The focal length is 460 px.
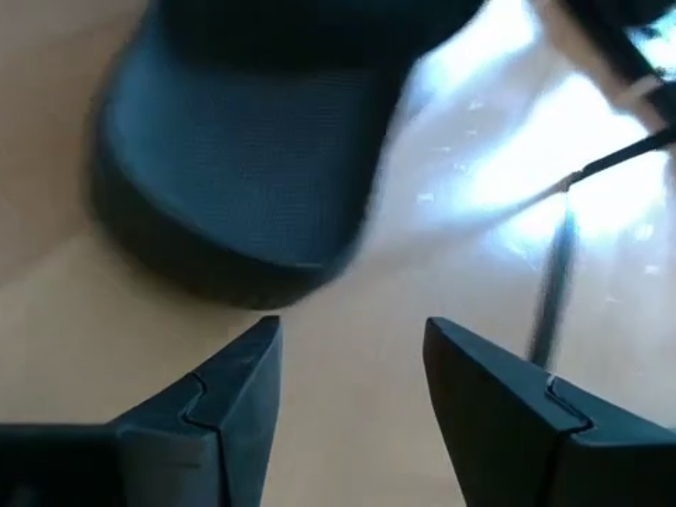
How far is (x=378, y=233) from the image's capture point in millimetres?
174

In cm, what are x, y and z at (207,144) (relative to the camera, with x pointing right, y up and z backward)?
(-3.7, 3.1, -12.8)

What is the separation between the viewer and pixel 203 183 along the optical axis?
4.79 inches

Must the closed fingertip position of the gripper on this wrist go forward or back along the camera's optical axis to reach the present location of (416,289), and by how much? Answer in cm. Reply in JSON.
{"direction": "forward", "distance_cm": 6.5}

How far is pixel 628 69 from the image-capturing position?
395 millimetres

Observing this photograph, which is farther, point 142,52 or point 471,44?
point 471,44

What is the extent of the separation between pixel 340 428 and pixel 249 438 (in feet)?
0.233

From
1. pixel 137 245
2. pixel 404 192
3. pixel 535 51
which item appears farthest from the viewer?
pixel 535 51

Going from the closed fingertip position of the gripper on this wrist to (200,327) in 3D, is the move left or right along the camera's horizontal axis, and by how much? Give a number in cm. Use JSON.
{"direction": "left", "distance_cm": 3.8}

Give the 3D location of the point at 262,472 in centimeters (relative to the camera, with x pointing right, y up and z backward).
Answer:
(-1.4, -4.1, -8.3)

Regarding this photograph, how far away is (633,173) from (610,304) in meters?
0.130

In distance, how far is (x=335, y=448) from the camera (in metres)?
0.132

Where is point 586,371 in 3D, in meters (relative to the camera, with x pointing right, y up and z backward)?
(0.114, -0.054, -0.219)

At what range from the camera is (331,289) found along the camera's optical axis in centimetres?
15.1

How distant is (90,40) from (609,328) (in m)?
0.262

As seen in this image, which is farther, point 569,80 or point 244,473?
point 569,80

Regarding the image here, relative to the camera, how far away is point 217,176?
0.125m

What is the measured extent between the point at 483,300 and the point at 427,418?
0.117 m

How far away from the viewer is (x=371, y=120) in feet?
0.537

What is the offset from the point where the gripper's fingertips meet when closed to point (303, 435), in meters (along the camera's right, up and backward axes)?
(-0.011, -0.031, -0.017)

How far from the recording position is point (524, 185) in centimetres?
24.9

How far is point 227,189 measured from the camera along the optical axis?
0.125 m

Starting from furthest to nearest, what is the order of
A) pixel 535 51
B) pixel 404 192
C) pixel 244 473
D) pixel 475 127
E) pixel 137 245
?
pixel 535 51
pixel 475 127
pixel 404 192
pixel 137 245
pixel 244 473

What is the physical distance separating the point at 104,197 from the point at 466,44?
235 mm

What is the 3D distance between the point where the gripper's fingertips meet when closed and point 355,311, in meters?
0.045

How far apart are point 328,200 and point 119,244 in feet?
0.202
